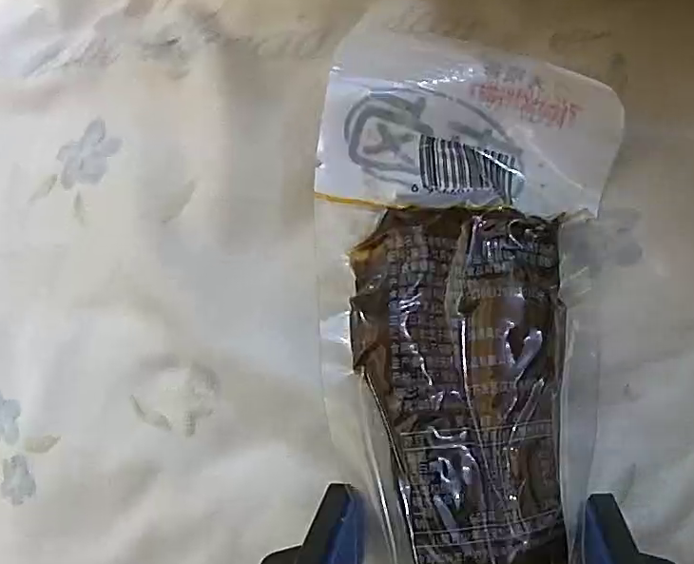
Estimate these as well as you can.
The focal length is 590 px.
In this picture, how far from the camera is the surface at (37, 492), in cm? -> 13.9
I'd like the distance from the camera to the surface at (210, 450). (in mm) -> 135
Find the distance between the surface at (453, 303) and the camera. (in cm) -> 11.4
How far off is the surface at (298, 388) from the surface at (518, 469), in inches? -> 2.1
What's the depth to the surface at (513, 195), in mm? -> 121
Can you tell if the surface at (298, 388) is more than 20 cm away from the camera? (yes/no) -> No
